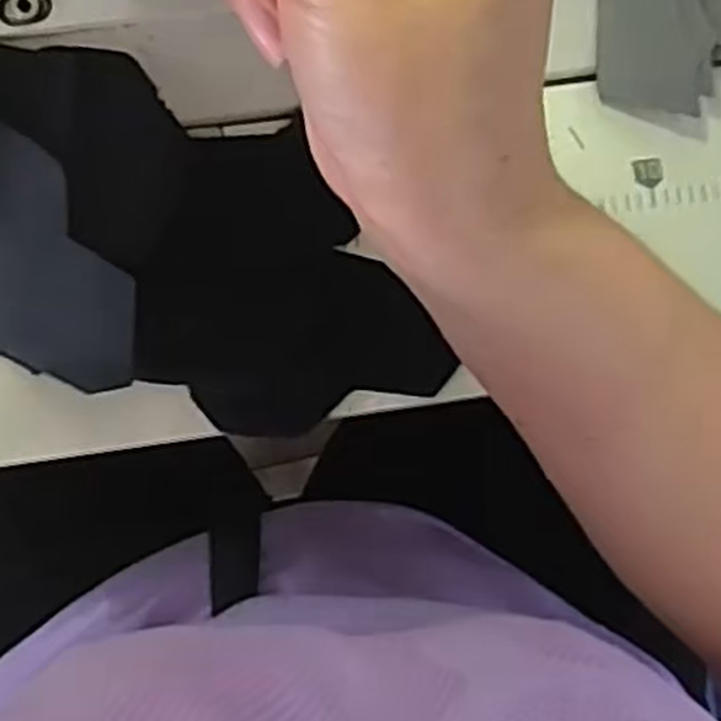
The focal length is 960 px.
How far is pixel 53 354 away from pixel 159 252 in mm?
52

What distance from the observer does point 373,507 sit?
0.464m

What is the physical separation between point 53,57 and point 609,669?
265 mm

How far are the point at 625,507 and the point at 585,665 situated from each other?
6.0cm

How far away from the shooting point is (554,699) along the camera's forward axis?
0.721 feet

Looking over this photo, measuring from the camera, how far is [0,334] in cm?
33.6

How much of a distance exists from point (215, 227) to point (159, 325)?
0.135 feet

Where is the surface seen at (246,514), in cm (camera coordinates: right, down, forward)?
(-5.2, 6.8, 43.6)

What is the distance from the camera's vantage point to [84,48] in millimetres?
339

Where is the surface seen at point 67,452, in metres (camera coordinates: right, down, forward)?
(-0.107, 0.032, 0.348)

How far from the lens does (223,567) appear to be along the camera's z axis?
41.5cm

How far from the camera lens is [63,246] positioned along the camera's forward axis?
33.5cm

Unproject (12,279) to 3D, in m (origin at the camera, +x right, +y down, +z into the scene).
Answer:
(-0.125, -0.030, 0.336)

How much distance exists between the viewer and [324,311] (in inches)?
13.73

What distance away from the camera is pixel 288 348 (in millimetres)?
351

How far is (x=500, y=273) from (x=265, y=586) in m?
0.241

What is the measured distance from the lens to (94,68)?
0.334 m
